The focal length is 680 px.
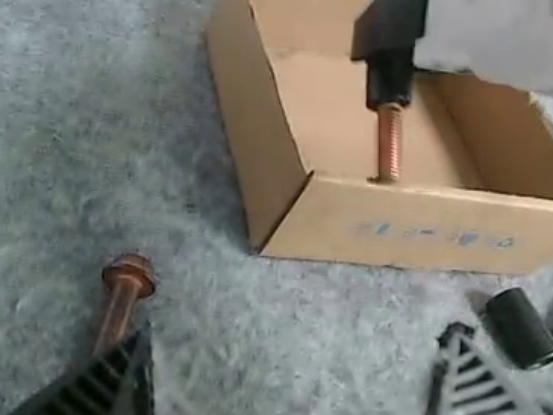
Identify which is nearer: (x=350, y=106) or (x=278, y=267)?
(x=278, y=267)

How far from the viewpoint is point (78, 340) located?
233 mm

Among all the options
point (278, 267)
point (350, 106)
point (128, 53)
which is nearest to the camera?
point (278, 267)

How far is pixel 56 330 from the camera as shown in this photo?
23.2 centimetres

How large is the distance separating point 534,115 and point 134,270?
0.736 feet

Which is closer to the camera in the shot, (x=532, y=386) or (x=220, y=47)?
(x=532, y=386)

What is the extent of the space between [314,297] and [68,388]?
0.193 meters

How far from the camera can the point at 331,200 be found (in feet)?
0.872

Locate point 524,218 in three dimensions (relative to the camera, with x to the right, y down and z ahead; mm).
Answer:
(103, 5, 302)

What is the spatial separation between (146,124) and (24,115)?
0.181 ft

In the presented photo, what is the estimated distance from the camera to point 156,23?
1.199 ft

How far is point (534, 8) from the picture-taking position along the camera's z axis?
18.7cm

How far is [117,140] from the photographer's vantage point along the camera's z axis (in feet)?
0.989

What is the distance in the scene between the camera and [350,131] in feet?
1.218

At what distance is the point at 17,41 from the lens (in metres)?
0.315

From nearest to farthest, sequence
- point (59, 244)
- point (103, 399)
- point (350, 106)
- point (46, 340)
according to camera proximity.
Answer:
point (103, 399)
point (46, 340)
point (59, 244)
point (350, 106)

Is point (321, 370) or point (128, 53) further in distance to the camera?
point (128, 53)

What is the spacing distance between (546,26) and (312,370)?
146 mm

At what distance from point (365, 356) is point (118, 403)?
7.45 inches

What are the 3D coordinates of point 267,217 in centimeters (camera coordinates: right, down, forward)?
(-0.4, 0.4, 28.4)

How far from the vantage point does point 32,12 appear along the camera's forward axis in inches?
13.03

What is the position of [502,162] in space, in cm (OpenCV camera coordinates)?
(11.7, -2.3, 37.6)

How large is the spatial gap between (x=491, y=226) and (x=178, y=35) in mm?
186
